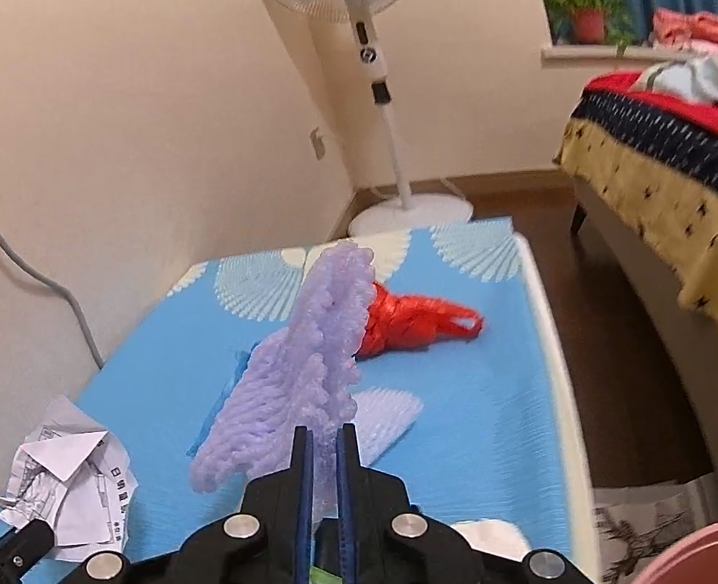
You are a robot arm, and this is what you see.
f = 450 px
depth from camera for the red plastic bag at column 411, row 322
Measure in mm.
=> 364 mm
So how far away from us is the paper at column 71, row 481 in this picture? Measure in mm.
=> 203 mm
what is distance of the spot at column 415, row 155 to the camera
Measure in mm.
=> 1495 mm
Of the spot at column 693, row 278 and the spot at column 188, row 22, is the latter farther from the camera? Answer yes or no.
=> yes
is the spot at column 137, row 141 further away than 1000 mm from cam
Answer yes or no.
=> no
